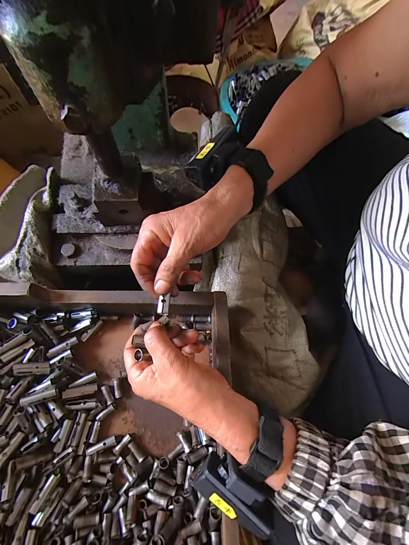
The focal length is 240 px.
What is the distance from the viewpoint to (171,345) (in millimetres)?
210

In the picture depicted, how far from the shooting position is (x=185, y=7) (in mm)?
166

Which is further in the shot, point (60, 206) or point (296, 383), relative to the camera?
point (60, 206)

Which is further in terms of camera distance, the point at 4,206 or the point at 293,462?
the point at 4,206

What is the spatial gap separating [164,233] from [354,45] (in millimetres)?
265

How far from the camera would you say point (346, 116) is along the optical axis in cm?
32.7

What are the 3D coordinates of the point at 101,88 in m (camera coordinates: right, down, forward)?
(-0.071, -0.122, 0.179)

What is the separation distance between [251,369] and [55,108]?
1.090 feet

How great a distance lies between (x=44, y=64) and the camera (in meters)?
0.155

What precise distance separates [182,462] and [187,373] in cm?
14.3

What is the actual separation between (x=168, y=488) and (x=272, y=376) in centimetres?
18.1

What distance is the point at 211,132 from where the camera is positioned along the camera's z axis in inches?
17.38

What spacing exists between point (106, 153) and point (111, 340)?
226 millimetres

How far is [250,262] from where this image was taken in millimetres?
366

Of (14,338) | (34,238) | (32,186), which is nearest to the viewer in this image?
(14,338)

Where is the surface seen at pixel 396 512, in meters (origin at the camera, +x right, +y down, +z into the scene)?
(0.148, 0.187, 0.173)

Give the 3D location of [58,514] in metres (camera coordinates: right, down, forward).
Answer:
(-0.159, 0.263, 0.219)

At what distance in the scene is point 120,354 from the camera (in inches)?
12.43

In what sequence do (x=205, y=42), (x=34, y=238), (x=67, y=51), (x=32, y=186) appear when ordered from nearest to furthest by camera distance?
(x=67, y=51), (x=205, y=42), (x=34, y=238), (x=32, y=186)

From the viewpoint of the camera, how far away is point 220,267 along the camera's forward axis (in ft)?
1.210

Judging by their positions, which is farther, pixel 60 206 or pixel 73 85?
pixel 60 206

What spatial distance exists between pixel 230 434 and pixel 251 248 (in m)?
0.266

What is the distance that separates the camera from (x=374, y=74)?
0.269 metres
